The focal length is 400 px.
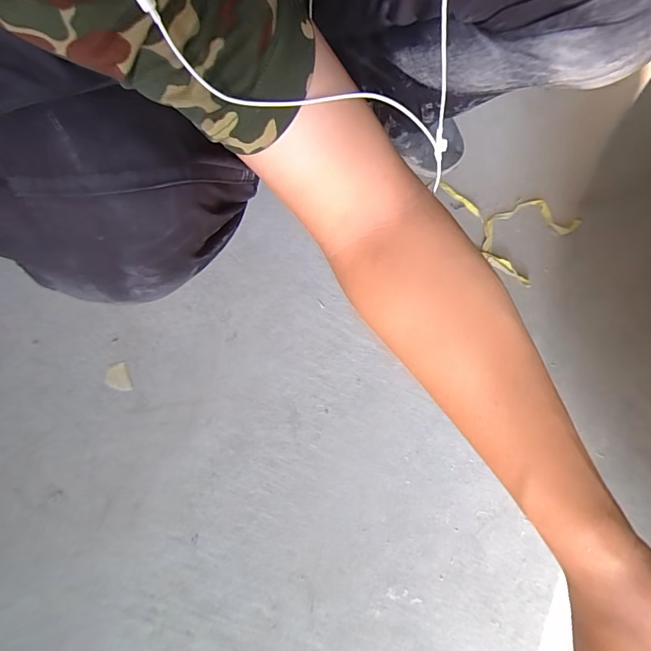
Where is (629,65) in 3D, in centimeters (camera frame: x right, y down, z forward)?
(20.6, -17.6, 27.3)

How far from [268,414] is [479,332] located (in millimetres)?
342

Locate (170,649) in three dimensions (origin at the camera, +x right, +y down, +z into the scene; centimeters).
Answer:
(-17.7, 36.9, 45.9)

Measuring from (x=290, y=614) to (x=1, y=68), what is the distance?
54.7 cm

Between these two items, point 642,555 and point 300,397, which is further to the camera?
point 300,397

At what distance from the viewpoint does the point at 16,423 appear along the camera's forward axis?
509 millimetres

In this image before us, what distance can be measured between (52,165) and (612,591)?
335mm

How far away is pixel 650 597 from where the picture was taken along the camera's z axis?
0.20m

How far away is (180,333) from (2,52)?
1.295 ft

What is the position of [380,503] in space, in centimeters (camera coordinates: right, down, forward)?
(6.8, 22.1, 50.1)

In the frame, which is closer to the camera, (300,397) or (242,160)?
(242,160)

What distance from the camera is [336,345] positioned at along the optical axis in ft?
1.80

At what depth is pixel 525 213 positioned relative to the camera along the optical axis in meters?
0.59

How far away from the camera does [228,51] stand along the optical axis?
0.18 meters

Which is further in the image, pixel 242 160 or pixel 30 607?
pixel 30 607

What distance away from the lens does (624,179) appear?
2.007ft

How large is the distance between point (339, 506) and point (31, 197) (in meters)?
0.45

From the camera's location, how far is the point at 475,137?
0.60 metres

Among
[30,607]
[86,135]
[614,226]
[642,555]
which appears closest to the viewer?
[86,135]

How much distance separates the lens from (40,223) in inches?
7.58

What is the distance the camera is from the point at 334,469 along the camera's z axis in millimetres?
509

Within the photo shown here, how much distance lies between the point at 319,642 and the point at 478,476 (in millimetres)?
269

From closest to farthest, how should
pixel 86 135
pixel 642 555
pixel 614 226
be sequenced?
pixel 86 135 → pixel 642 555 → pixel 614 226
